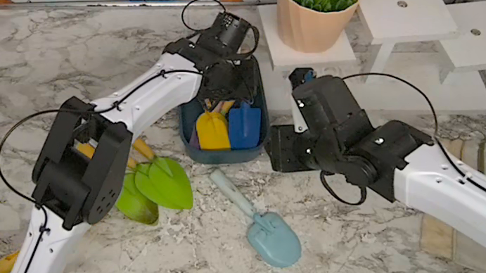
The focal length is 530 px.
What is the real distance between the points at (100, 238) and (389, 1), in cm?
64.2
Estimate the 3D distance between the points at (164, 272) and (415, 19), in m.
0.595
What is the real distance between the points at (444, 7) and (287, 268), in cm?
51.7
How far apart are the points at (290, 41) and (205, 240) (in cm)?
36.9
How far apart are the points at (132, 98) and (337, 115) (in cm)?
24.8
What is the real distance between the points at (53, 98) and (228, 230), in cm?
43.6
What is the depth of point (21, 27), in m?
1.200
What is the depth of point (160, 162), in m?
0.960
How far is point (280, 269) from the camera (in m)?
0.862
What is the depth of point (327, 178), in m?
0.968
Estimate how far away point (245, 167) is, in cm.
98.0
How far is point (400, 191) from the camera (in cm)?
57.0
